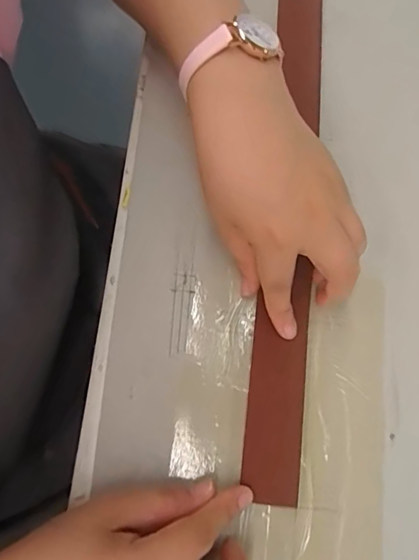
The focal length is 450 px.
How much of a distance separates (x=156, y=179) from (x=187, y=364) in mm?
136

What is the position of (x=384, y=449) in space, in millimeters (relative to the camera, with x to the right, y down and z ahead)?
(111, 106, 279)

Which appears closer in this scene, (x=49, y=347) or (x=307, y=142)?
(x=307, y=142)

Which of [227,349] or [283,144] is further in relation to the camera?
[227,349]

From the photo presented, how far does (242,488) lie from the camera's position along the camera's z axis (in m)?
0.27

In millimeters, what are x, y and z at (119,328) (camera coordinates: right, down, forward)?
(-59, 33, 307)

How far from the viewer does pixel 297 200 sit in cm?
24.2

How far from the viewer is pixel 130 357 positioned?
302mm

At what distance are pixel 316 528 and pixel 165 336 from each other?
150 mm

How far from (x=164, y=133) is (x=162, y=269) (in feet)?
0.36

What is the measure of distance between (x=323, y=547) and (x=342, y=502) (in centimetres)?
2.8

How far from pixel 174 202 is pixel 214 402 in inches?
5.58

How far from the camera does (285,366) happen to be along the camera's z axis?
29.0 centimetres

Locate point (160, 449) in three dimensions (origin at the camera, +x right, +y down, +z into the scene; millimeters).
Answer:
(-29, 105, 286)

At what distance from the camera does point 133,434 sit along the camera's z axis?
289 millimetres

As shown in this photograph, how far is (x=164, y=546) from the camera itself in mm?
231

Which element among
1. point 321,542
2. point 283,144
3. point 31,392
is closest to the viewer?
point 283,144

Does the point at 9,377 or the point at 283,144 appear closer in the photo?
the point at 283,144

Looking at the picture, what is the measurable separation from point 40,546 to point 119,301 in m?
0.14

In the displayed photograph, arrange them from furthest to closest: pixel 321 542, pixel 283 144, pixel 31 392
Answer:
pixel 31 392 → pixel 321 542 → pixel 283 144

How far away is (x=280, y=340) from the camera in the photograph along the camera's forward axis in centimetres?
29.3

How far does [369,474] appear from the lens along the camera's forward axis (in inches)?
10.87

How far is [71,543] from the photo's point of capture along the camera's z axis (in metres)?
0.24
